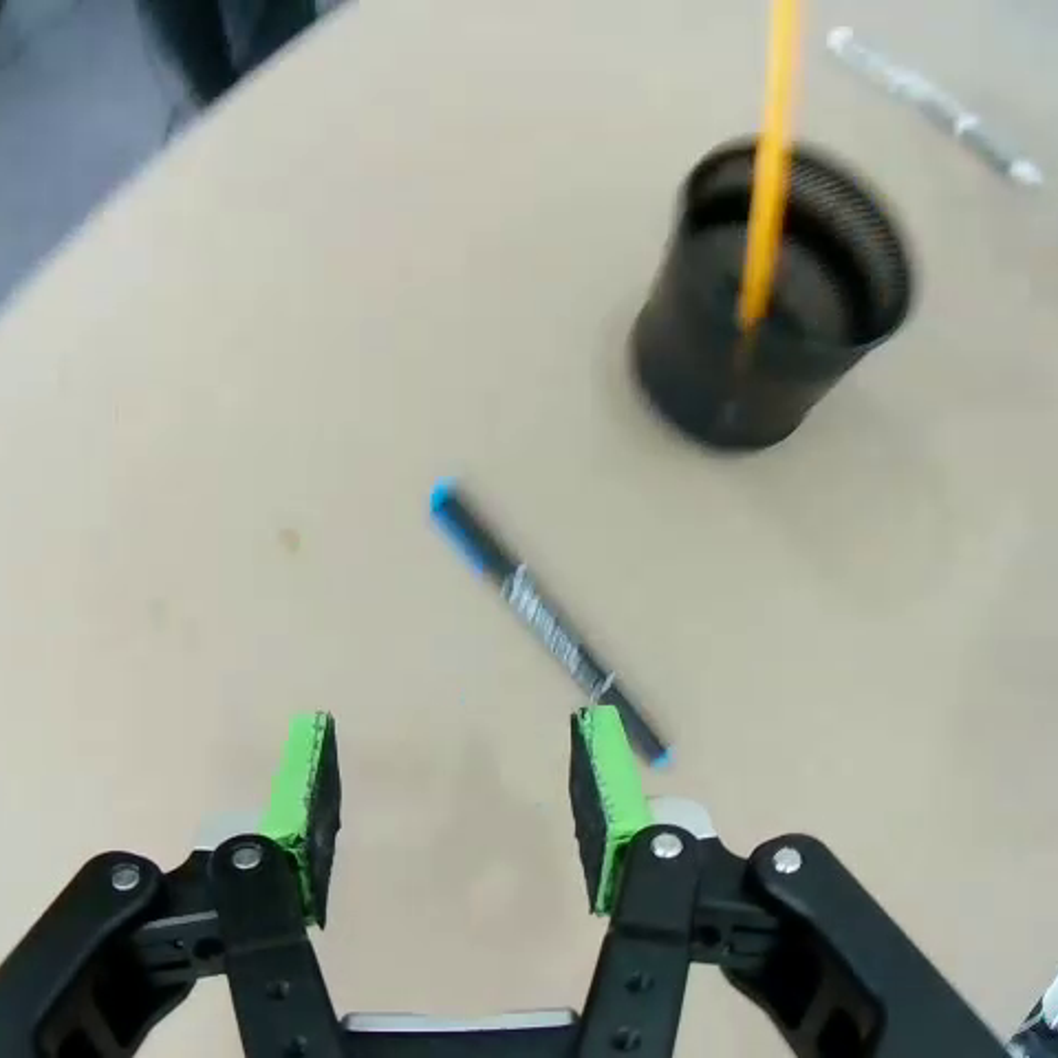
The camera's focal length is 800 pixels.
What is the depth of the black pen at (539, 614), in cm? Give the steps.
Real span ~ 13.6 cm
Edge pixels: (432, 487), (665, 764)
Span in pixels = sqrt((665 - 432)**2 + (764 - 487)**2) = 362 px
Depth = focal length * real span / span in pixels = 800 * 13.6 / 362 = 30.1 cm
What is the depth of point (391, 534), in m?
0.305
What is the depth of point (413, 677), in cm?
29.3
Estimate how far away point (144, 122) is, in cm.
145.8
